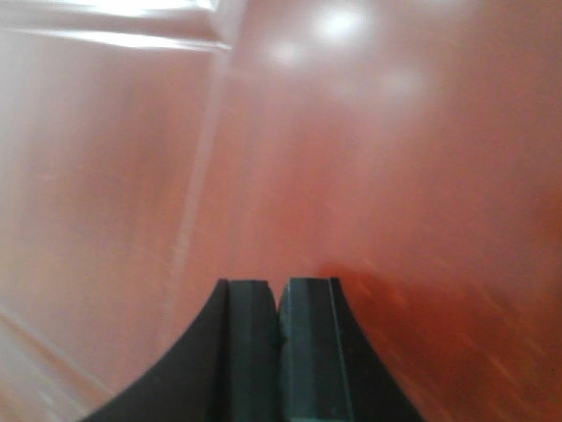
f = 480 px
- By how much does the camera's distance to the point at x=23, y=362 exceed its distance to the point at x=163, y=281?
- Approximately 4.5 centimetres.
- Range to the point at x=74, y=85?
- Around 19.3 centimetres.
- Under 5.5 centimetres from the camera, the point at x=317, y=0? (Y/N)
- N.
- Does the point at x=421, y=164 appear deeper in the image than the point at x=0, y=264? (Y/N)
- N.
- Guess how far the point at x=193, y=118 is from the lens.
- Approximately 15.9 centimetres.
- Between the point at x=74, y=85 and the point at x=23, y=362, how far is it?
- My estimate is 12.3 centimetres.
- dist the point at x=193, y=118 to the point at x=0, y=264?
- 13.6 centimetres or so.
